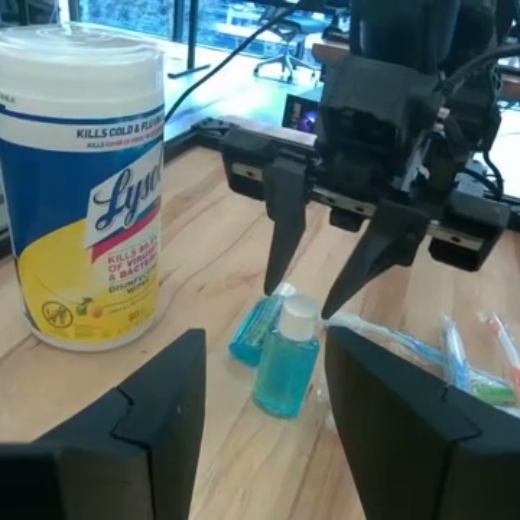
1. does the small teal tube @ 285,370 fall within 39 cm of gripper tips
Yes
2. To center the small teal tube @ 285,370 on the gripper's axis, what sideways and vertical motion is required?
Right: 2.6 cm; down: 11.4 cm
